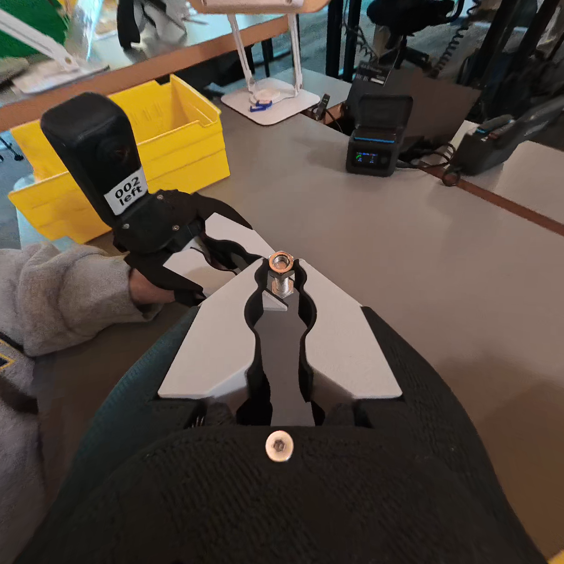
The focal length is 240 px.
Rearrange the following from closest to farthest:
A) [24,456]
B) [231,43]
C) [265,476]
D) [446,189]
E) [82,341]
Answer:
[265,476], [24,456], [82,341], [446,189], [231,43]

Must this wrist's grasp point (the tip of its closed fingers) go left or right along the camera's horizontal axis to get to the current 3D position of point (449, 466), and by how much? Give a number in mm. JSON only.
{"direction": "right", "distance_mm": 36}

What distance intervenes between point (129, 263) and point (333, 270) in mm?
213

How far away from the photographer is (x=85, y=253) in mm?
246

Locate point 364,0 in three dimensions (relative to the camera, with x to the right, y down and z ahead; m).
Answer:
(1.243, -4.242, 3.569)

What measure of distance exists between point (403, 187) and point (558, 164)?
22.7 centimetres

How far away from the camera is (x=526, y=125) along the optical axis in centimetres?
28.1

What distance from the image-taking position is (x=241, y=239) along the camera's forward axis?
198mm

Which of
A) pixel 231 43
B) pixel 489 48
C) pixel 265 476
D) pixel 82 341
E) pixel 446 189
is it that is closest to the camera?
pixel 265 476

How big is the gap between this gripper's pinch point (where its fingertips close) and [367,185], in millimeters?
294

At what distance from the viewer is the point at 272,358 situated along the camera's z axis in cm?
24.5

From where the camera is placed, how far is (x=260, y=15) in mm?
616

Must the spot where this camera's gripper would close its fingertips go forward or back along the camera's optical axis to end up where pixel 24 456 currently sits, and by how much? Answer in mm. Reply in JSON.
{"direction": "forward", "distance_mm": 56}

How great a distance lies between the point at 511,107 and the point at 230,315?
2233mm

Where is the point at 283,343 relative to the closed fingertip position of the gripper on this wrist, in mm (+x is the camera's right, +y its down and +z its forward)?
(2, 79, 99)

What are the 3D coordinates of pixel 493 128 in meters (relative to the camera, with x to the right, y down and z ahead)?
(0.294, -0.214, 0.329)

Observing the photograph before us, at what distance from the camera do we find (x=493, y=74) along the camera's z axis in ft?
4.40

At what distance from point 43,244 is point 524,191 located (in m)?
0.60

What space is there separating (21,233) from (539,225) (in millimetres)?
772

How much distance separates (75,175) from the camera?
0.15m

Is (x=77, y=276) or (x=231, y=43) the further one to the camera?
(x=231, y=43)

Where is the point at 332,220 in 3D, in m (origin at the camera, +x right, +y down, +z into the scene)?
(0.073, -0.089, 0.341)

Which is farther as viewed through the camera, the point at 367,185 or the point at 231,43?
the point at 231,43

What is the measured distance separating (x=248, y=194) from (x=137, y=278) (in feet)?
0.75

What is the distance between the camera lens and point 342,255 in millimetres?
306

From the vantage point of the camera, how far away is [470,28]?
8.450ft

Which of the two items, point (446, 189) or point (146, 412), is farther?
point (446, 189)
